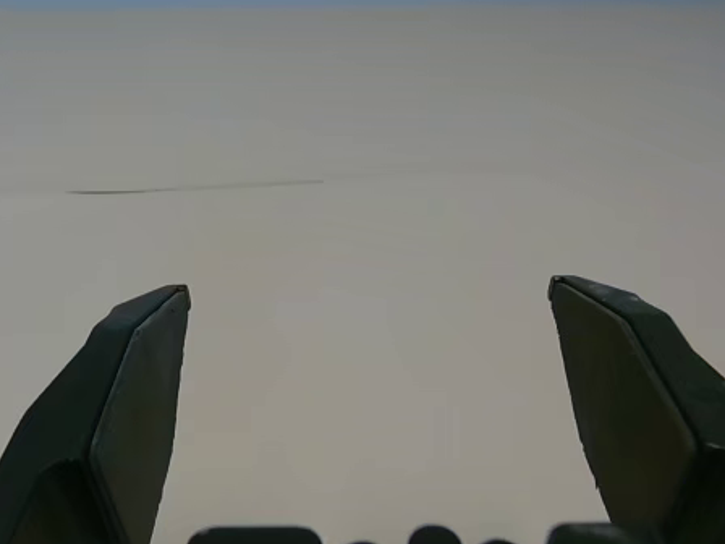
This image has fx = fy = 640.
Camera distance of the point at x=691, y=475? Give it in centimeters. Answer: ~7.8 cm
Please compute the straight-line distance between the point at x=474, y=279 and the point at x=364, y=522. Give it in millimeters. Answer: ~173 mm
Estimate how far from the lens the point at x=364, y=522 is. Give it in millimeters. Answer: ~229 mm
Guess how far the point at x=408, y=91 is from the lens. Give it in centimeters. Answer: ~63.8 cm
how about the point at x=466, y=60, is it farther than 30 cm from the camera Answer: yes
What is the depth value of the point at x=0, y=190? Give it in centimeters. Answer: ~41.9 cm
